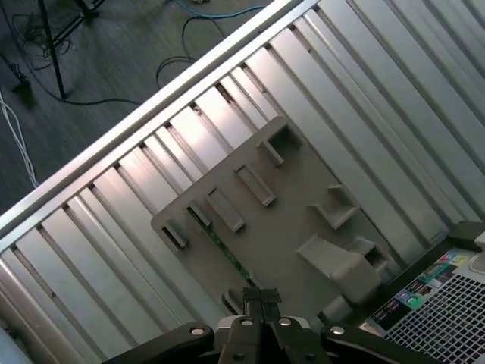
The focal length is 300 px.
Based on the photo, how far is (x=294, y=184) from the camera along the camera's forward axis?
0.36 meters

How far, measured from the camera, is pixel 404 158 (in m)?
0.38

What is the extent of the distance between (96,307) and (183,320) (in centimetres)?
10.7

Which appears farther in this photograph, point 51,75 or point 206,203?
point 51,75

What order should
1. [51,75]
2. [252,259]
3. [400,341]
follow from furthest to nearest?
[51,75]
[252,259]
[400,341]

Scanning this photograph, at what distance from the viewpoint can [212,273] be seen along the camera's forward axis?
36.0 cm

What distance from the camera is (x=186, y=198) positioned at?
1.180 feet

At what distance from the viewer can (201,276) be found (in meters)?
0.36

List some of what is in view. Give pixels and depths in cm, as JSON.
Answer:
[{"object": "slatted counter", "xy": [394, 99], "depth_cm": 37.7}, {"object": "grey holder tray", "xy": [303, 190], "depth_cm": 36.5}]

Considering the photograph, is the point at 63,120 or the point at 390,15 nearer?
the point at 390,15

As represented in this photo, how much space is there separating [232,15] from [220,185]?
3.627 ft

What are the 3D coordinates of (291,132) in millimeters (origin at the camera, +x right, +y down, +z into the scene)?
(56, -60, 334)

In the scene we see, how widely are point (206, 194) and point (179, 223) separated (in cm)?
4.9

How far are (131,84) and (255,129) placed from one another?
996mm

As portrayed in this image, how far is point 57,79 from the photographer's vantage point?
1152 mm

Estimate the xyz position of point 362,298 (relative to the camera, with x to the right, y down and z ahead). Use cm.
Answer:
(9.2, 8.5, 22.6)

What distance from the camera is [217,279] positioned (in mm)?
360

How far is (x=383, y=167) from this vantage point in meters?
0.37
